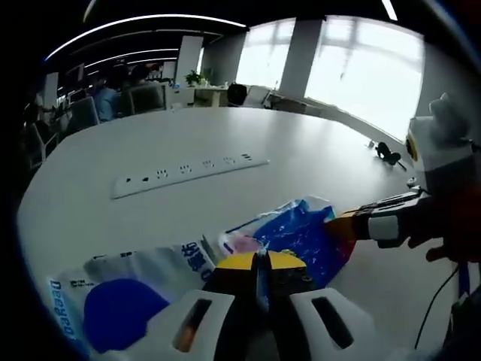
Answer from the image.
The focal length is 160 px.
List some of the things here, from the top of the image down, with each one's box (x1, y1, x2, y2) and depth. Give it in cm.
green potted plant: [185, 70, 204, 86]; 252.0 cm
office chair: [122, 82, 171, 116]; 113.1 cm
office chair: [242, 86, 271, 108]; 207.4 cm
white power strip: [111, 153, 269, 199]; 18.5 cm

